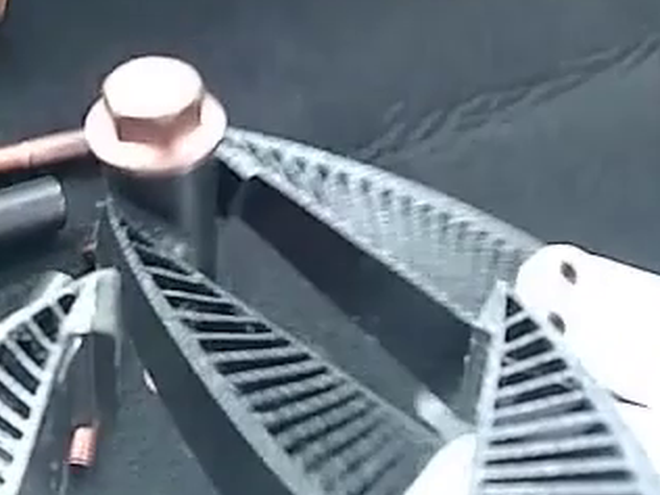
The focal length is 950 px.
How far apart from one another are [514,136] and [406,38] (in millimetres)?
66

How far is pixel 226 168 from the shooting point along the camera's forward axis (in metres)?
0.156

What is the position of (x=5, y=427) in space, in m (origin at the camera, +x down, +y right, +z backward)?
(0.019, -0.033, -0.096)

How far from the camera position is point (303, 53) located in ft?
1.350

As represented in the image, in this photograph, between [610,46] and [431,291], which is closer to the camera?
[431,291]

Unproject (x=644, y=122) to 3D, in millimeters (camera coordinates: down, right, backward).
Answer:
(-62, 151, -483)

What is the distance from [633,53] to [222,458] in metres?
0.438

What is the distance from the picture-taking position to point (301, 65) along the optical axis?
1.336 feet

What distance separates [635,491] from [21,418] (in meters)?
0.061

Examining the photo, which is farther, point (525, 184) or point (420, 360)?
point (525, 184)

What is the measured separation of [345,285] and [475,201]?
0.263 meters

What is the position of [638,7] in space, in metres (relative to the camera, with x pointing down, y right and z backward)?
(-0.131, 0.165, -0.533)

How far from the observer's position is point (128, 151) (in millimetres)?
140

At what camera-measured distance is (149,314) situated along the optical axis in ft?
0.435

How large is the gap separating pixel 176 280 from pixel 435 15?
0.351 meters

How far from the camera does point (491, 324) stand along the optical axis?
0.133 m

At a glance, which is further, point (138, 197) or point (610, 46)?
point (610, 46)

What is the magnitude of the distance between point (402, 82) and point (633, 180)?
117 millimetres

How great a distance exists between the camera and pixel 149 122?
0.135 m

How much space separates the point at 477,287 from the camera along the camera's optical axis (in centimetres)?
15.4

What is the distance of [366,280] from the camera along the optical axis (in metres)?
0.154
